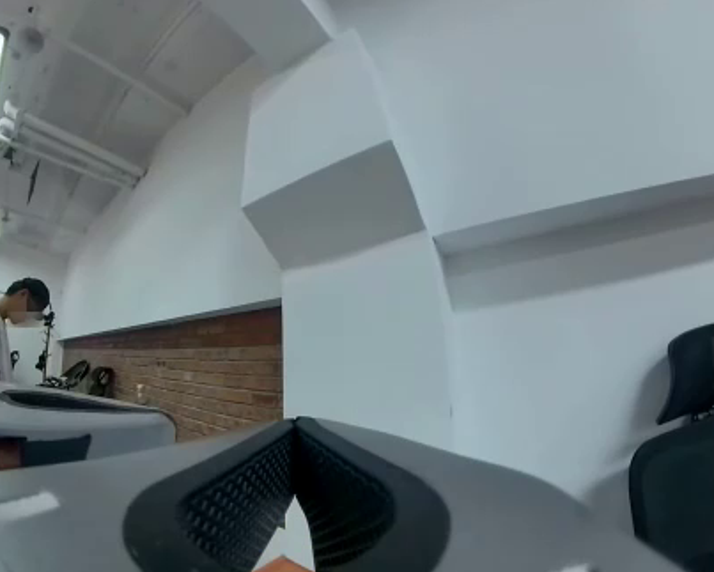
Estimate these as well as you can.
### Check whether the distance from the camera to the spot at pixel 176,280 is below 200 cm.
Yes.

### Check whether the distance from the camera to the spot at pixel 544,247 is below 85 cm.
Yes.

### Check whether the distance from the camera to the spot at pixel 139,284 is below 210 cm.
Yes.

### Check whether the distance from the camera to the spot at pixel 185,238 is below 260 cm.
Yes.

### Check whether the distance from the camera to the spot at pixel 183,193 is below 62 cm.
No.

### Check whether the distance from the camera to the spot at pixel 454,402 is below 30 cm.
No.

